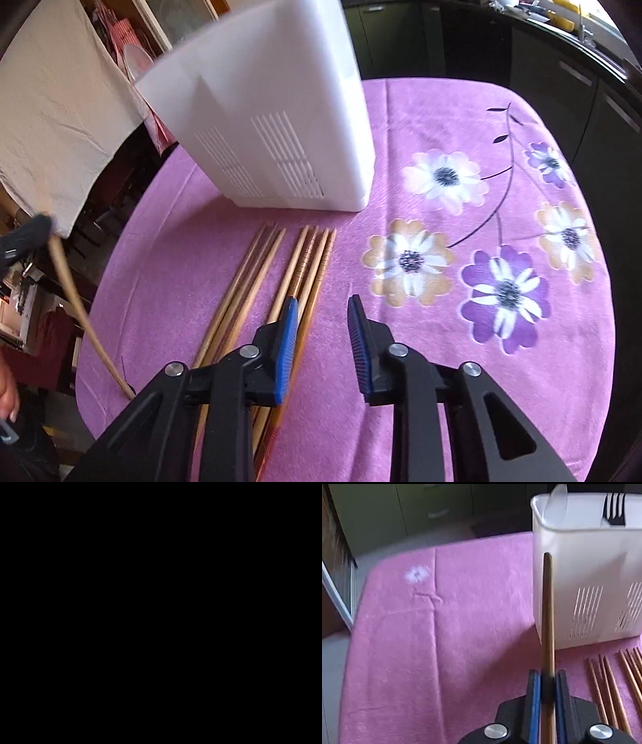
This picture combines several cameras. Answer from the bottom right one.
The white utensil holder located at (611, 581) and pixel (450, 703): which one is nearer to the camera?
the white utensil holder located at (611, 581)
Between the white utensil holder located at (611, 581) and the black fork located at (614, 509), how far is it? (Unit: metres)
0.073 m
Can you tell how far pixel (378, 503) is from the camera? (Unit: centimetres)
152.7 cm
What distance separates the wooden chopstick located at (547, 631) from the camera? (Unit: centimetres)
14.1 cm
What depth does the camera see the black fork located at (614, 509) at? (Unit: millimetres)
228 mm
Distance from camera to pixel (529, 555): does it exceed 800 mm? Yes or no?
no
